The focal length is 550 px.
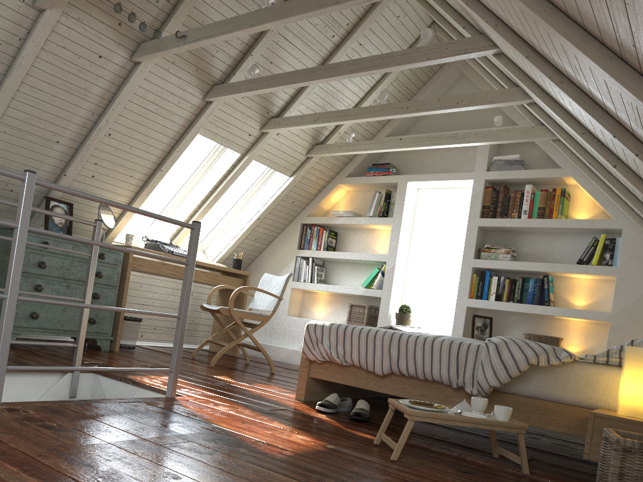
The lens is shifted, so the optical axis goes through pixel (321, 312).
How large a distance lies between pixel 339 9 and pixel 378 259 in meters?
2.63

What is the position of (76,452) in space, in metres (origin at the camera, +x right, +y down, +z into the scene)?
(-0.67, 0.38, 1.50)

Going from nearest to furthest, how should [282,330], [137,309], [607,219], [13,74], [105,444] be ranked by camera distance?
[105,444] < [13,74] < [607,219] < [137,309] < [282,330]

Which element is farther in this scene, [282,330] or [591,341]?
[282,330]

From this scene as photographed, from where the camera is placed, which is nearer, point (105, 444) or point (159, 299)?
point (105, 444)

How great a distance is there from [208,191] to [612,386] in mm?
3530

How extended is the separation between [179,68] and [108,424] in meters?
2.66

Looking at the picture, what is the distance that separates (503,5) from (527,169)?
111 inches

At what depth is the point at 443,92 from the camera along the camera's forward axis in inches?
194

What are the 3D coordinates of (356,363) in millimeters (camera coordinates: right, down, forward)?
(177, 255, 2801)

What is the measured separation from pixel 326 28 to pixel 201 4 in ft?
3.13

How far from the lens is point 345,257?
5.16 meters

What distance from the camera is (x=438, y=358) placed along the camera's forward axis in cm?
254

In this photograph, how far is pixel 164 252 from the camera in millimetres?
4474

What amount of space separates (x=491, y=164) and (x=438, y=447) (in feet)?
9.85

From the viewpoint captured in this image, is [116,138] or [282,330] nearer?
[116,138]

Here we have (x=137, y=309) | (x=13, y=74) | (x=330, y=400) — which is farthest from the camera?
(x=137, y=309)

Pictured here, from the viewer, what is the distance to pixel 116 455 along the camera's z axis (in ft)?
5.01

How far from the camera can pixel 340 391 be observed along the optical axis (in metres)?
3.31

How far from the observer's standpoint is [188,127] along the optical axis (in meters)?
4.03

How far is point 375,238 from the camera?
5.23 m

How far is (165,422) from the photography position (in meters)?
2.01

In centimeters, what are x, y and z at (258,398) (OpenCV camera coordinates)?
(-33, 45, 288)
